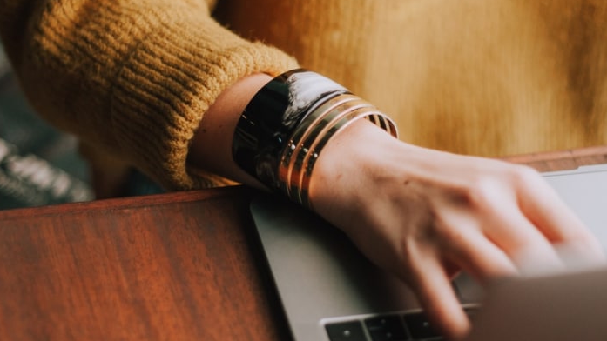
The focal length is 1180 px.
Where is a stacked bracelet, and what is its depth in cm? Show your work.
Position in the image: (296, 129)
Edge pixels: (240, 167), (348, 92)
Size in the image = √((348 - 240)² + (167 - 92)²) = 131 px
Actual size ≈ 6.8 cm
Depth = focal length · actual size / size in the image = 1180 · 6.8 / 131 = 61.3 cm
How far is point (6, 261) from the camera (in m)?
0.55
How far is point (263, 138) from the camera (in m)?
0.61
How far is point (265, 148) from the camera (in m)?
0.61
